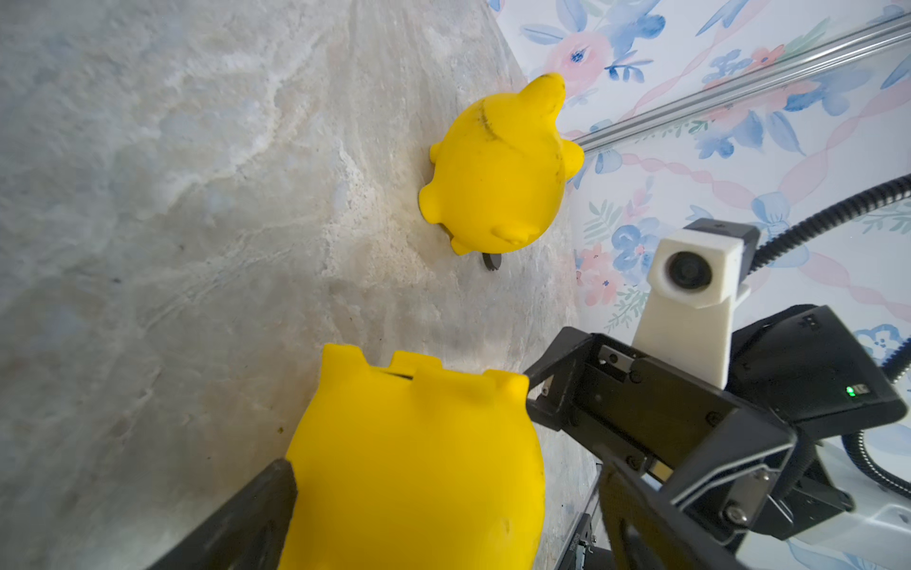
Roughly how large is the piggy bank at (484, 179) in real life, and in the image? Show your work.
Real span ≈ 13.1 cm
Edge pixels: (419, 205), (576, 144)
Span in pixels = √((576 - 419)² + (205 - 144)²) = 168 px
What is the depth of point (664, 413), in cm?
17.7
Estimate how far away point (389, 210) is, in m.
0.22
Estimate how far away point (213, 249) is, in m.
0.13
